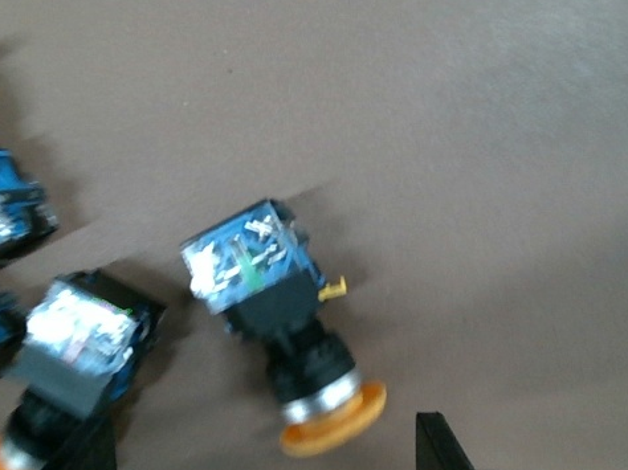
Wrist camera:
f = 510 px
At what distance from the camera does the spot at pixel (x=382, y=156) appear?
The camera is 18 centimetres from the spot at pixel (x=382, y=156).
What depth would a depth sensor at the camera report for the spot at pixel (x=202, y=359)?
It's 19 centimetres away.
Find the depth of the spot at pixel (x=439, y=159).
The camera is 18 centimetres from the spot at pixel (x=439, y=159).
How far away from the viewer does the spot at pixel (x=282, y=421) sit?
Looks like 19 centimetres.
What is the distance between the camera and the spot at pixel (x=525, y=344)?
About 18 centimetres.
